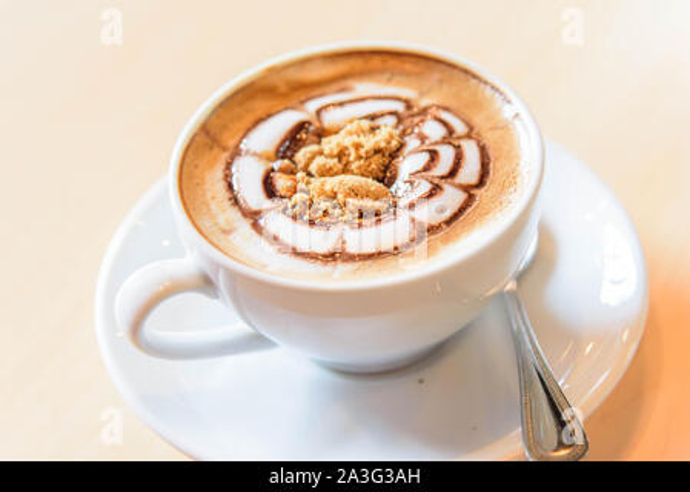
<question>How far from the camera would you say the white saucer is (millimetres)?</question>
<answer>Approx. 327 mm.</answer>
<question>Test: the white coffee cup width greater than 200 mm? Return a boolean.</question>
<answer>False</answer>
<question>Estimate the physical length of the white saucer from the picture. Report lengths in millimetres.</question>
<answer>Approx. 153 mm.</answer>
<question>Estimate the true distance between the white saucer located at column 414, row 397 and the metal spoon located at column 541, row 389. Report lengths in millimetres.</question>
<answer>Approx. 37 mm.</answer>
